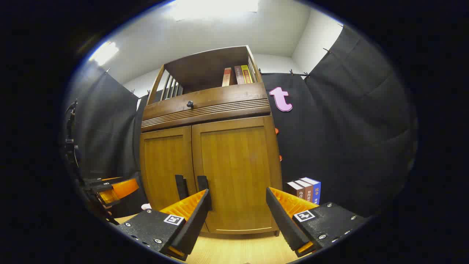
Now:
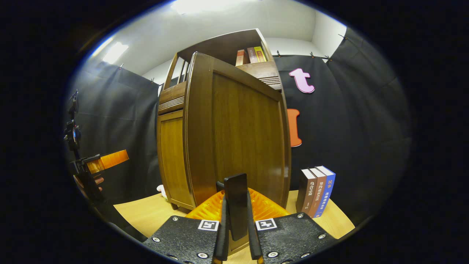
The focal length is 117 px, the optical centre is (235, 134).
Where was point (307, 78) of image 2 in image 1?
[285, 97]
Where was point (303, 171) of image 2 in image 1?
[289, 183]
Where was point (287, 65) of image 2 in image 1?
[267, 84]
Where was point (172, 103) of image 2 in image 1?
[157, 121]
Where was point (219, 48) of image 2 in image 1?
[207, 63]
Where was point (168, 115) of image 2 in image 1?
[152, 133]
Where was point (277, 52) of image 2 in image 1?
[259, 71]
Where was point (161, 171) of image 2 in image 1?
[146, 191]
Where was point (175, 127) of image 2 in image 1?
[161, 146]
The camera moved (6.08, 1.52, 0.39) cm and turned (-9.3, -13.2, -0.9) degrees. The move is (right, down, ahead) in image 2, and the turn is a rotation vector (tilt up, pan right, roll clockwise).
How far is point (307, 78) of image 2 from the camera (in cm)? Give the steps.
Same point in image 1: (285, 97)
Lens distortion: too large to triangulate
Estimated depth ≈ 76.8 cm
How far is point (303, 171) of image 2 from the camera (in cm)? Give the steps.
Same point in image 1: (289, 183)
Lens distortion: too large to triangulate
Estimated depth ≈ 47.5 cm
